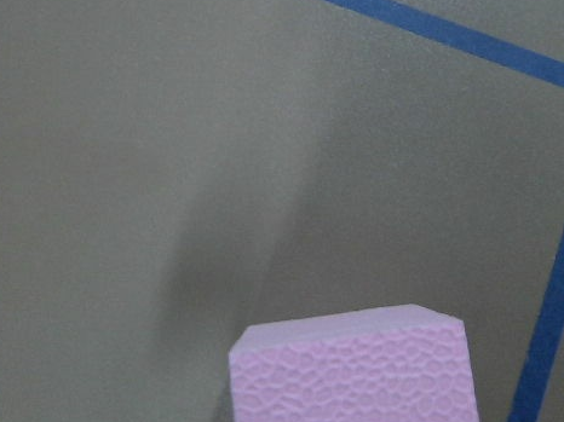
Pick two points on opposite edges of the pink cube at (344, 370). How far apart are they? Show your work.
Real size ≈ 6.2 cm
Opposite edges: (229, 370), (471, 370)
Apparent size = 471 - 229 = 242 px
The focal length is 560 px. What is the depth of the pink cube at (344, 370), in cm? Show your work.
Depth = focal length × real size / apparent size = 560 × 6.2 / 242 = 14.3 cm
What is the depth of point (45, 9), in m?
0.224
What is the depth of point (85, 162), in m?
0.213
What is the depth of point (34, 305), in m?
0.203
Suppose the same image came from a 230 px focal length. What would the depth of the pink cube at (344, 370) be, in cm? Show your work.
Depth = focal length × real size / apparent size = 230 × 6.2 / 242 = 5.9 cm
